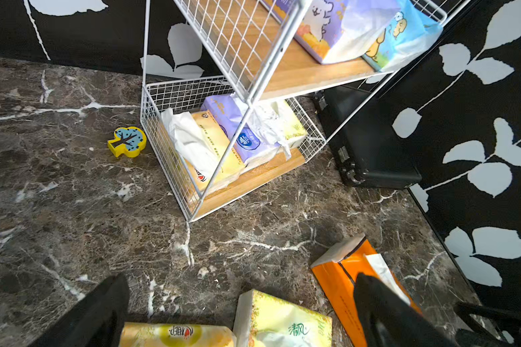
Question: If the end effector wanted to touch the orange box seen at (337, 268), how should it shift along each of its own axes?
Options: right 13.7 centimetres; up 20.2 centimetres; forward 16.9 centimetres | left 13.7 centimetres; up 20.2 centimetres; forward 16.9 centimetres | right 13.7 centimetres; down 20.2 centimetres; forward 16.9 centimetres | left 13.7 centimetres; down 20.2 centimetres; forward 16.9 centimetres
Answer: right 13.7 centimetres; down 20.2 centimetres; forward 16.9 centimetres

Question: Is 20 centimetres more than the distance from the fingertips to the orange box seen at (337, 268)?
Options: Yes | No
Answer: No

